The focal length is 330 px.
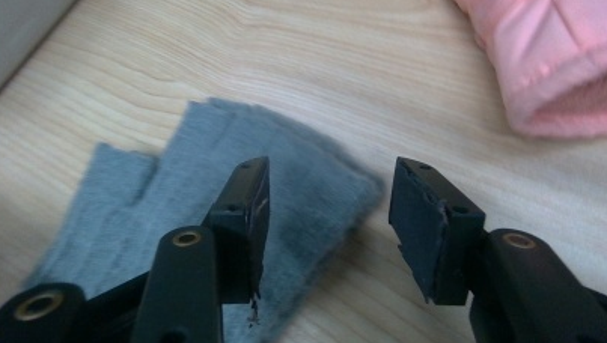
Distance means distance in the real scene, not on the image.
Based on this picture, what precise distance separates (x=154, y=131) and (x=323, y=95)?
8.9 centimetres

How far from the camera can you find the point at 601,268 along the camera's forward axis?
0.111 m

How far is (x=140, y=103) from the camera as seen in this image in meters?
0.178

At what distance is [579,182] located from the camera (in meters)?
0.122

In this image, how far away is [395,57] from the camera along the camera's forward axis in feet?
0.517

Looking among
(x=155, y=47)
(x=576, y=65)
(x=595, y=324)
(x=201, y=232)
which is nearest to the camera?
(x=595, y=324)

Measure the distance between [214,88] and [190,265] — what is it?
0.129 metres

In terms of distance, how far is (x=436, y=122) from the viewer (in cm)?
14.2

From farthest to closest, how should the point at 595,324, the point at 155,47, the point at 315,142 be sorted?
the point at 155,47, the point at 315,142, the point at 595,324

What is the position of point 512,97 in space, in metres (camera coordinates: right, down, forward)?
(0.072, -0.026, 0.112)

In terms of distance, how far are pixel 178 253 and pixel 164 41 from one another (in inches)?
6.64

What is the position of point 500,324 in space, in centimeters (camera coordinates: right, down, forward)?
(3.8, 3.0, 6.4)

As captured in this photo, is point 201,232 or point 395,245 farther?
point 395,245

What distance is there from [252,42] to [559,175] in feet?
0.506

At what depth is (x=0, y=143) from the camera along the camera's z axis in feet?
0.610

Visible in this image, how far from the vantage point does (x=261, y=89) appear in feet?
0.543

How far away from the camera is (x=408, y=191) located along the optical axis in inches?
3.61

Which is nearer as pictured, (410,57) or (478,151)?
(478,151)

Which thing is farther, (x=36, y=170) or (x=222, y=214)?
(x=36, y=170)

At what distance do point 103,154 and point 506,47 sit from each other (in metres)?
0.174

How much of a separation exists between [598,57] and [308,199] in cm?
9.5

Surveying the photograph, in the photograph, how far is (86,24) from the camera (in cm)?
21.2

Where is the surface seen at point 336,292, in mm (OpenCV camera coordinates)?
(13, 46, 124)
